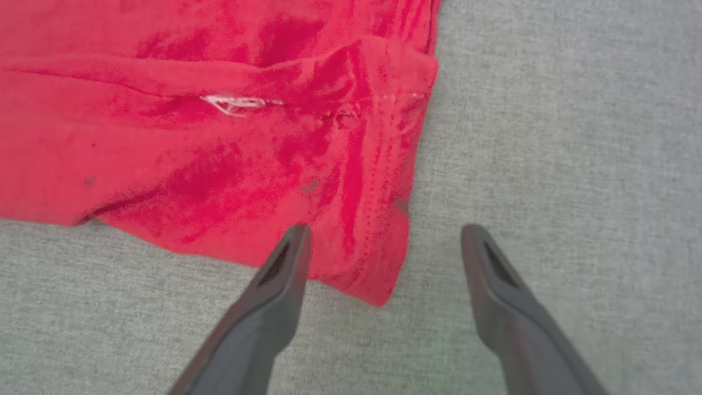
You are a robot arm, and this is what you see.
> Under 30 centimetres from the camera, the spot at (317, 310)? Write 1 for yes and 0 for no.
1
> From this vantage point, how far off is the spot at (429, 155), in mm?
148 millimetres
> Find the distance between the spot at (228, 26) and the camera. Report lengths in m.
0.156 metres
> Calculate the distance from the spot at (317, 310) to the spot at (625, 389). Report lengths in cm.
12.1 centimetres
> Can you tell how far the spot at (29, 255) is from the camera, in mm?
146 millimetres
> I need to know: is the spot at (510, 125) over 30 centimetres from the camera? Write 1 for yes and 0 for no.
0
